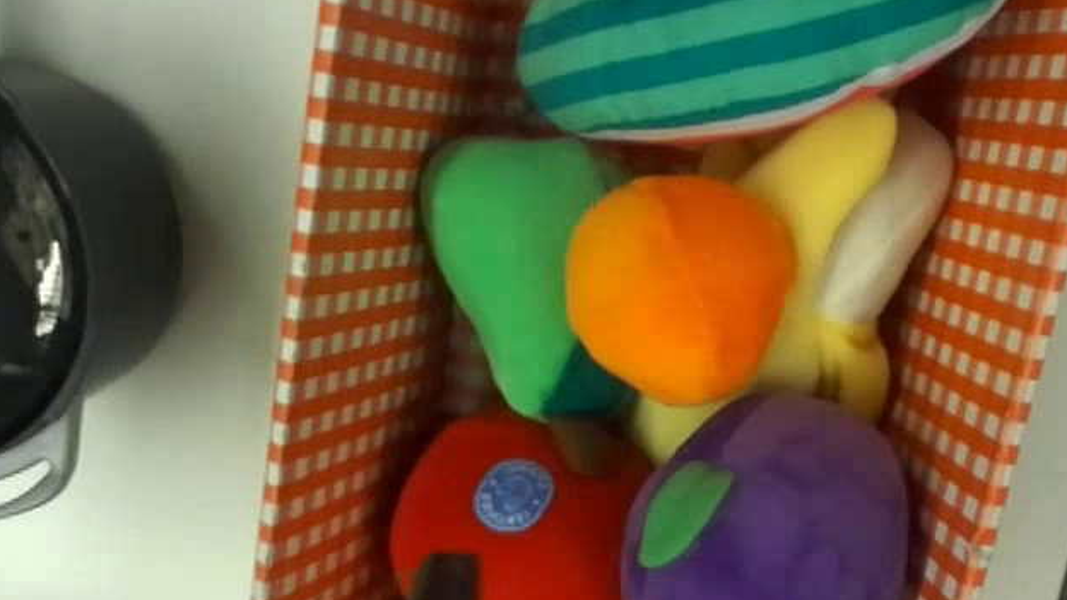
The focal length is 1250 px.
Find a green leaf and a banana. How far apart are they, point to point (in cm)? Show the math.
Green leaf: pixel (684, 515), depth ≈ 29.3 cm
Banana: pixel (823, 209), depth ≈ 31.2 cm
Difference across the image ≈ 8.3 cm
Depth difference = 31.2 − 29.3 = 1.9 cm
Total distance = √(difference across the image² + depth difference²) = √(8.3² + 1.9²) = 8.5 cm
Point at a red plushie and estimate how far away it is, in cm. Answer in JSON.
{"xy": [532, 570], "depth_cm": 33.6}
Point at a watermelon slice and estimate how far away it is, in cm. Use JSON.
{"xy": [772, 12], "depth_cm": 26.2}
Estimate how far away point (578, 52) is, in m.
0.29
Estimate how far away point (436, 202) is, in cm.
33.4
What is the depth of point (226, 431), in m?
0.42
